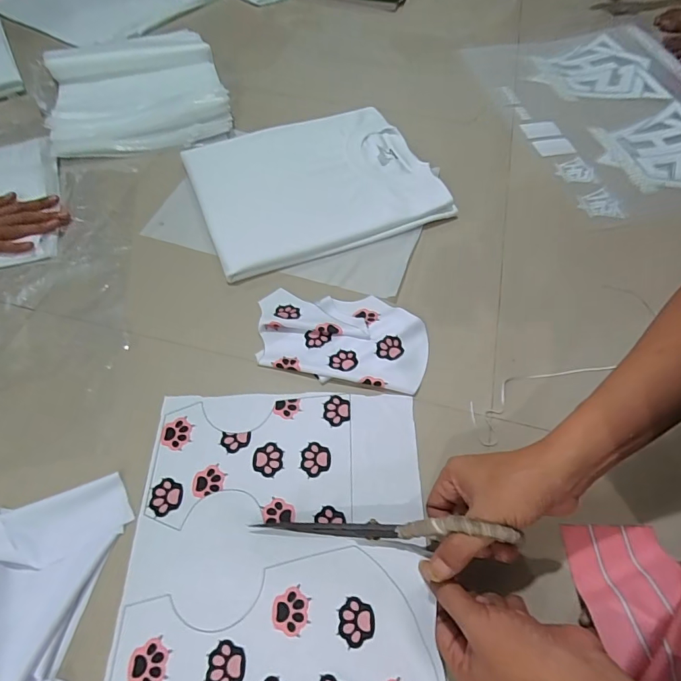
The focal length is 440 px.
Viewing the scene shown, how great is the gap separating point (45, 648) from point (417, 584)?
1.073ft

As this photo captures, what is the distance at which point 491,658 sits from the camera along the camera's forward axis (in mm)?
320

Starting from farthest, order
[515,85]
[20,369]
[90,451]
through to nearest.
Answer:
[515,85] → [20,369] → [90,451]

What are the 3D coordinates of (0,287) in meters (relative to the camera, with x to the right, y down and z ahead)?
(-0.450, -0.070, 0.581)

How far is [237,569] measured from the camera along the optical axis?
1.372 feet

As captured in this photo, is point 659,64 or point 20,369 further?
point 659,64

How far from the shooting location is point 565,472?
35.0cm

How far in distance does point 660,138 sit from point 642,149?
0.176 feet

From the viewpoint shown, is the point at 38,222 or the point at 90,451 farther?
the point at 38,222

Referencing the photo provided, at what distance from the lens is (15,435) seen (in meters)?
0.477

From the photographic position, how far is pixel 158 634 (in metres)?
0.390

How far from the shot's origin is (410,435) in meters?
0.501

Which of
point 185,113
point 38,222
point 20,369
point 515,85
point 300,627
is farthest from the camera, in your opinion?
point 515,85

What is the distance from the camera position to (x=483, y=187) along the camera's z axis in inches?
30.69

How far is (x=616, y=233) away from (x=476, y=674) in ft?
2.127

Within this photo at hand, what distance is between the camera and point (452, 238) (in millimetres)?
680

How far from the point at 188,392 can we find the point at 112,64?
745mm

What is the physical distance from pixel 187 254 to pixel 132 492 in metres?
0.334

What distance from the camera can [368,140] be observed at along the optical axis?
76.9 cm

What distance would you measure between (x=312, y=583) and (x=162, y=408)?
255 millimetres

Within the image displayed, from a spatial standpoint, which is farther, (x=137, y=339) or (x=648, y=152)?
(x=648, y=152)

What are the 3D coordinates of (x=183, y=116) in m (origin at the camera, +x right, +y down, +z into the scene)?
(-0.278, -0.397, 0.778)

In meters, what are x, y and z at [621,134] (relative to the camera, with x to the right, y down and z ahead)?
(0.540, -0.396, 0.844)
